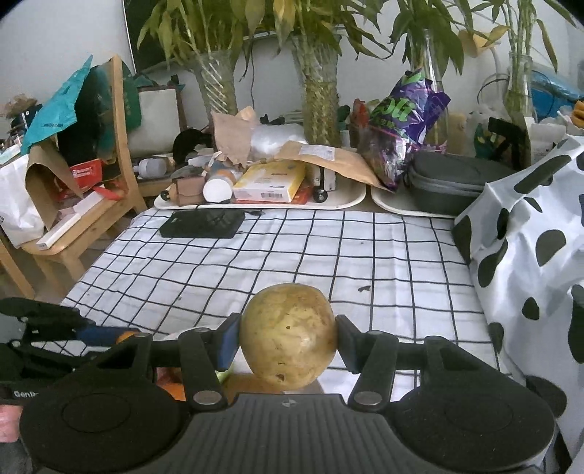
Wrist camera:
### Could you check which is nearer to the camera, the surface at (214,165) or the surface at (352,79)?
the surface at (214,165)

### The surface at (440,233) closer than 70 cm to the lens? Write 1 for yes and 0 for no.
1

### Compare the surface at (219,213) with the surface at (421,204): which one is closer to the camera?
the surface at (421,204)

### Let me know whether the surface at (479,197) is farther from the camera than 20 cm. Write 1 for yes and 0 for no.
1

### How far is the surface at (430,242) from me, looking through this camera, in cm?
roughly 34.3 cm

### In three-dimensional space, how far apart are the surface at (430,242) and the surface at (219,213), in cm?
roughly 33.6 cm

